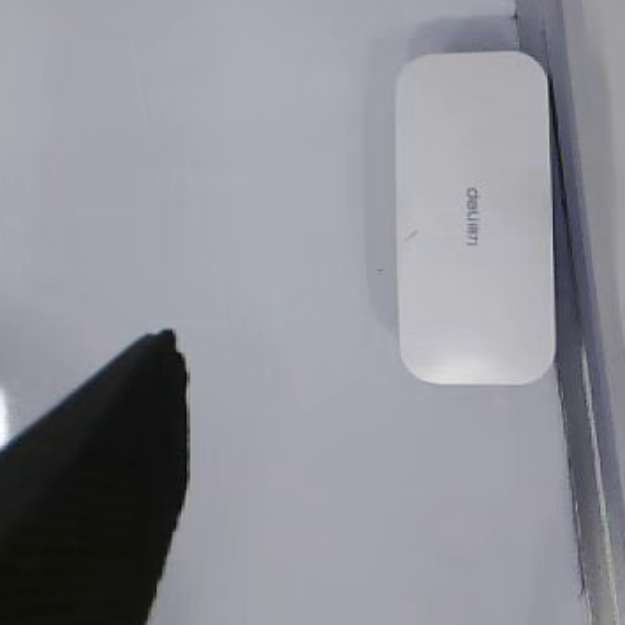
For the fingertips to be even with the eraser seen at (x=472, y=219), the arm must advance 217 millimeters.
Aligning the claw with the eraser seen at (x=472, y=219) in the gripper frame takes 29 millimeters to the right and 78 millimeters down.
